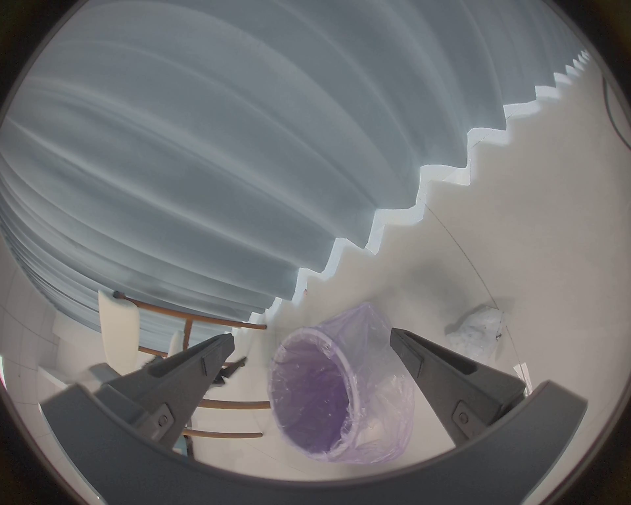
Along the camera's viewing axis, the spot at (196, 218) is 369 millimeters out.
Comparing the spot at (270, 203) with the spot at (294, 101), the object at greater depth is the spot at (270, 203).
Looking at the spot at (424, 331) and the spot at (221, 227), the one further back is the spot at (221, 227).
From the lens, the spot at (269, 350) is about 753 millimeters away.
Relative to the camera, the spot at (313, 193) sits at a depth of 374 millimeters.
